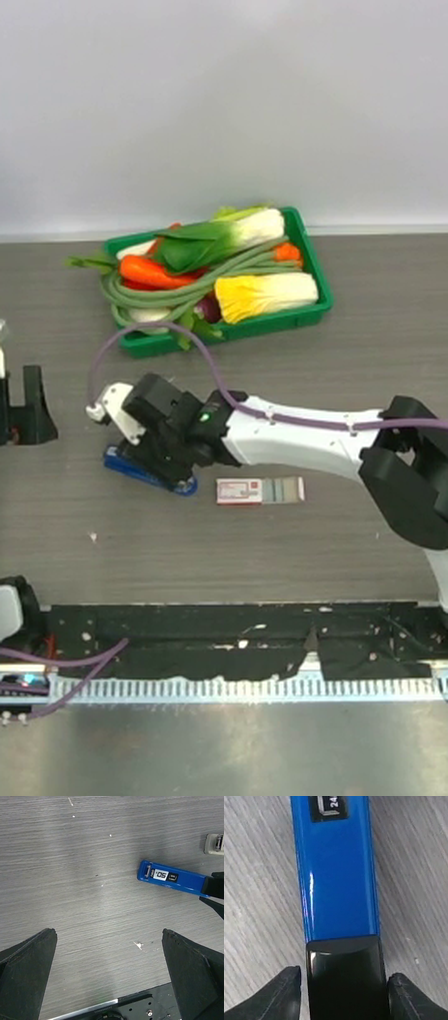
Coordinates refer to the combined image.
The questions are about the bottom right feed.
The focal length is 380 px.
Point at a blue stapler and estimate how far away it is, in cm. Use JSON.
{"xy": [334, 845], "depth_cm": 12.7}
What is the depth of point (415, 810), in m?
0.167
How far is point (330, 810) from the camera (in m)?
0.126
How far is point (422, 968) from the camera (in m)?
0.188
